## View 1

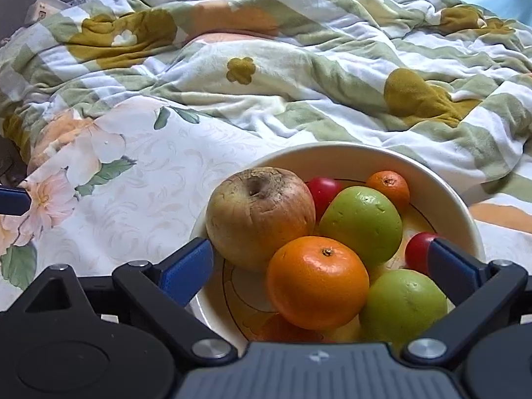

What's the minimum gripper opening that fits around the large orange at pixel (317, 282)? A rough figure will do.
2 inches
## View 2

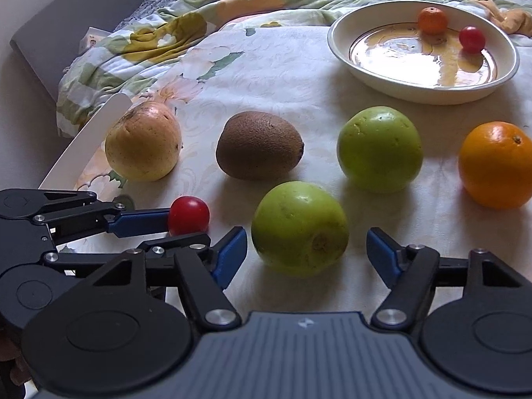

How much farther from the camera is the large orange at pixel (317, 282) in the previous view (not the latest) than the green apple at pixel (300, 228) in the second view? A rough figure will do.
2 inches
